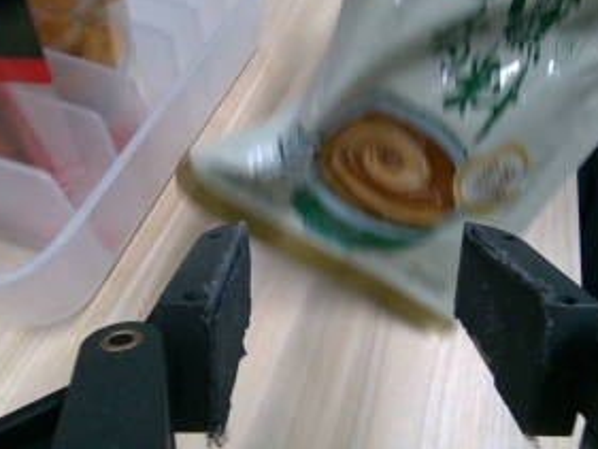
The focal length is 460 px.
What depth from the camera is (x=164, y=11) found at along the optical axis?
0.681 ft

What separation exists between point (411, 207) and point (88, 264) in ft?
0.395

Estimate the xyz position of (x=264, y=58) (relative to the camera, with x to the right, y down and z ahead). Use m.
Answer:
(-0.021, -0.102, 0.286)

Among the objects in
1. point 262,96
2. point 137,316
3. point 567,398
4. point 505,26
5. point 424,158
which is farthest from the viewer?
point 262,96

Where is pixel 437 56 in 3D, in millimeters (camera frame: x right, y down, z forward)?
(45, -55, 150)

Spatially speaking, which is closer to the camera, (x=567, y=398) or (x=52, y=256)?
(x=567, y=398)

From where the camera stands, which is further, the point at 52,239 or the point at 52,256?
the point at 52,239

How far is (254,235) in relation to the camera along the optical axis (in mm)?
210

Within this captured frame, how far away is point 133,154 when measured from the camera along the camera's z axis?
0.558ft

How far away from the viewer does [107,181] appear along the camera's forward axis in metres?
0.161

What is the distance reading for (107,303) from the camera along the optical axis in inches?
7.39

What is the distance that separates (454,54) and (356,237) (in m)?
0.077

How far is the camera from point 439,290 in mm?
188

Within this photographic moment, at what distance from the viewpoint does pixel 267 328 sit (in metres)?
0.185

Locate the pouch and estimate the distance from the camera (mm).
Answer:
(460,113), 155 mm

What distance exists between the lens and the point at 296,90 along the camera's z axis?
27.0 centimetres

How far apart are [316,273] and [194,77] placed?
3.89 inches

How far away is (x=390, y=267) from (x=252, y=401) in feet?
0.247
